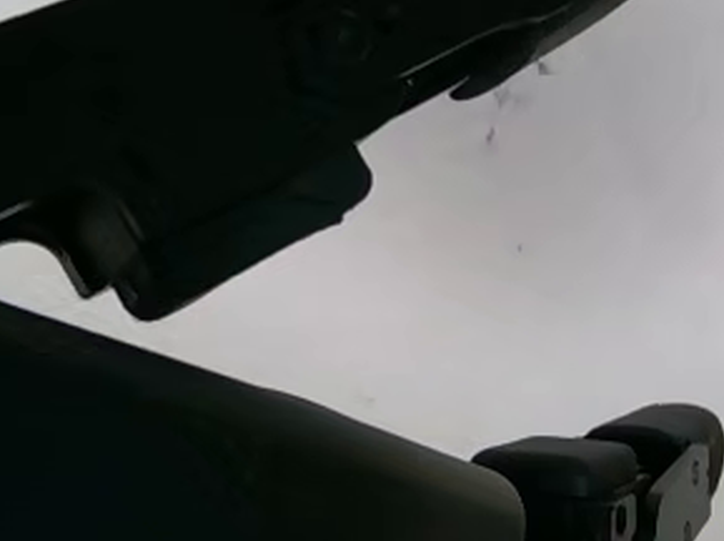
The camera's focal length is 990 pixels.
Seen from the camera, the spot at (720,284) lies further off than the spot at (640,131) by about 2.6 inches.
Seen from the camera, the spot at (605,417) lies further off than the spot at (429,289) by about 2.9 inches.
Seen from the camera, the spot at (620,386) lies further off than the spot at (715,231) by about 4.5 inches.
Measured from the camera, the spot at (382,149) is 14.9 inches away.
